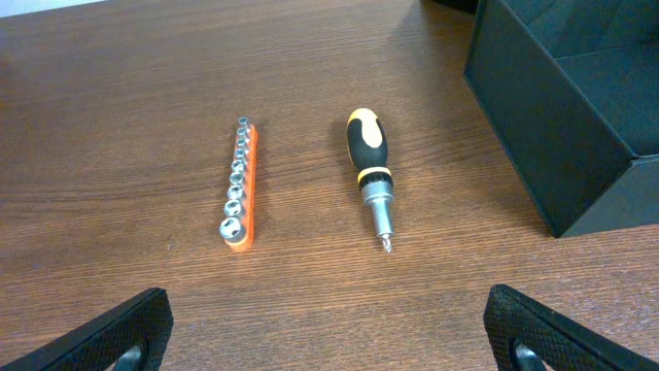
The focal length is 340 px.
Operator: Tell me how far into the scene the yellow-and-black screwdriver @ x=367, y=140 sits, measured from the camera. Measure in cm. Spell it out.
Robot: Twenty-five centimetres.
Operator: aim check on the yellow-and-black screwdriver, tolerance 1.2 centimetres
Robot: Nope.
